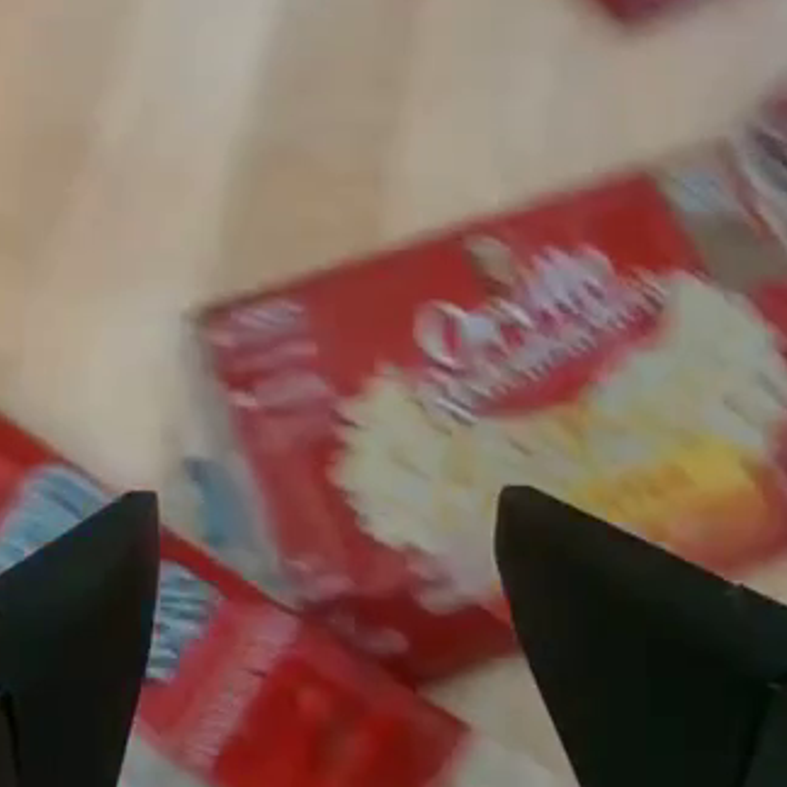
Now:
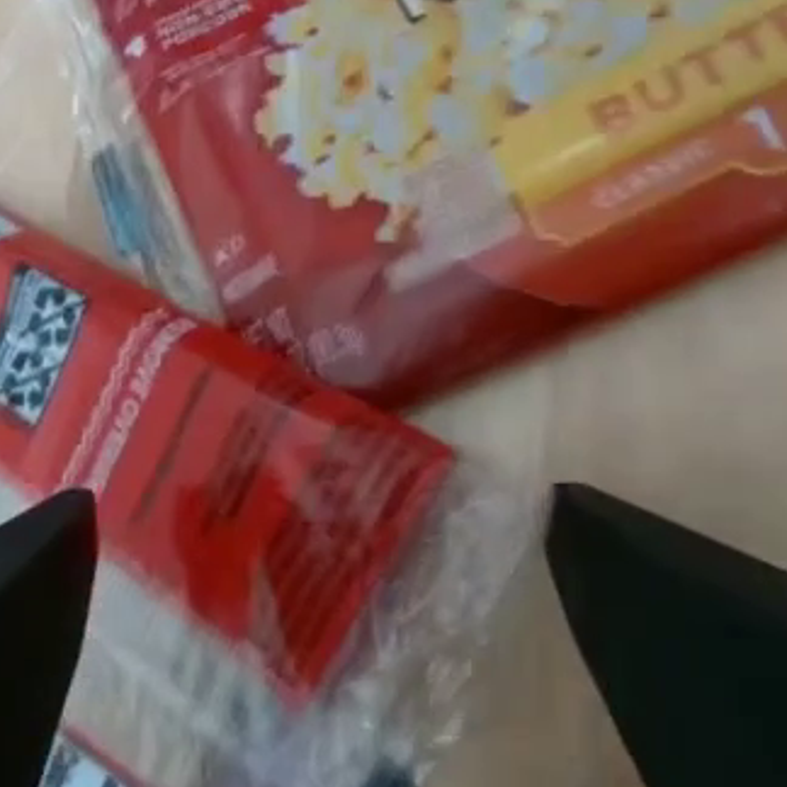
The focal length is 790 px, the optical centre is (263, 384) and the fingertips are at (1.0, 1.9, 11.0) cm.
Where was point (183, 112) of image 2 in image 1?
[277, 455]
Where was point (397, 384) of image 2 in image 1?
[424, 671]
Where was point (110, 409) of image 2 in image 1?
[229, 678]
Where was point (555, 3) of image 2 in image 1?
[529, 443]
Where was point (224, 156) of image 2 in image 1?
[307, 493]
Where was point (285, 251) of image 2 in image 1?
[351, 570]
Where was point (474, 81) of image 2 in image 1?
[481, 482]
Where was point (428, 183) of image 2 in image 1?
[453, 543]
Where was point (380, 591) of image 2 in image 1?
out of view
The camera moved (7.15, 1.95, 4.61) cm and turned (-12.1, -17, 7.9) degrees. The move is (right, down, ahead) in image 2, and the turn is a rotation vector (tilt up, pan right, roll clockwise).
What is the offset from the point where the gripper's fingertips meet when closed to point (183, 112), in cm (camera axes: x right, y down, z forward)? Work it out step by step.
In image 1: (277, 455)
Lens distortion: small
Corrected for the turn = (277, 455) rotated by (12.1, 17, -7.9) degrees = (519, 266)
Shift in x = 519 - 183 = 336 px
Pixels from centre = 519 - 263 = 256 px
Depth = (focal length × move right - pixels from centre × move ahead) / shift = (790 × 7.15 - 256 × 4.61) / 336 = (5648.5 - 1180.16) / 336 = 4468.34 / 336 = 13.3 cm
Right of the camera = (x - centre x) × depth / focal length = (183 - 263) × 13.3 / 790 = -1.3 cm
Down from the camera = (y - centre y) × depth / focal length = (112 - 384) × 13.3 / 790 = -4.6 cm
From the fingertips = (right, down, depth) - fingertips = (-1.3, -4.6, 13.3) - (1.0, 1.9, 11.0) = (-2.3, -6.5, 2.3) cm
Between the fingers? no
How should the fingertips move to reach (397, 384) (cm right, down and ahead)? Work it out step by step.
In image 1: (424, 671)
Lens distortion: small
Corrected for the turn = (424, 671) rotated by (12.1, 17, -7.9) degrees = (707, 472)
Shift in x = 707 - 397 = 310 px
Pixels from centre = 707 - 263 = 444 px
Depth = (focal length × move right - pixels from centre × move ahead) / shift = (790 × 7.15 - 444 × 4.61) / 310 = (5648.5 - 2046.84) / 310 = 3601.66 / 310 = 11.6 cm
Right of the camera = (x - centre x) × depth / focal length = (397 - 263) × 11.6 / 790 = 2.0 cm
Down from the camera = (y - centre y) × depth / focal length = (384 - 384) × 11.6 / 790 = 0.0 cm
From the fingertips = (right, down, depth) - fingertips = (2.0, 0.0, 11.6) - (1.0, 1.9, 11.0) = (1.0, -1.9, 0.6) cm
Between the fingers? maybe
